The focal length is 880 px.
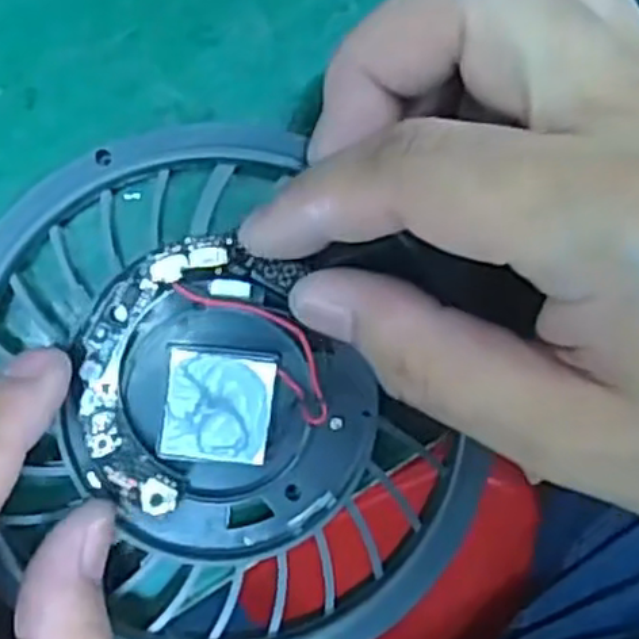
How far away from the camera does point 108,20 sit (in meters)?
0.224

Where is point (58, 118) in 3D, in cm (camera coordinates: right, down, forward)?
(-6.7, -5.2, 22.4)

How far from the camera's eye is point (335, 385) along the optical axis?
228 mm

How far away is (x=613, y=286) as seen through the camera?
6.25 inches

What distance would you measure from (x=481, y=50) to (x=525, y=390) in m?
0.069

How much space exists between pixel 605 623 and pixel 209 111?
0.322 metres

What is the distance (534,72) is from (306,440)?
10.6cm

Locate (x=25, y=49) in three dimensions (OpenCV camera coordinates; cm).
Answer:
(-7.6, -6.9, 22.2)

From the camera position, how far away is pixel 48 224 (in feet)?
0.707

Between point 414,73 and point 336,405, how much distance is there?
0.086 metres

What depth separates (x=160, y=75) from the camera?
0.226 m

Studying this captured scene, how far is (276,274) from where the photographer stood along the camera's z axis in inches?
8.49

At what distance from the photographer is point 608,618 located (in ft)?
1.392

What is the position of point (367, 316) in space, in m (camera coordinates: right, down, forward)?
(0.010, -0.001, 0.196)

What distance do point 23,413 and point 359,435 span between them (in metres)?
0.085

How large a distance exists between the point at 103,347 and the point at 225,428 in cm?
3.6

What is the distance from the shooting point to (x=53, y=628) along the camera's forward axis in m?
0.192

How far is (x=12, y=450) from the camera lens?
0.587 ft
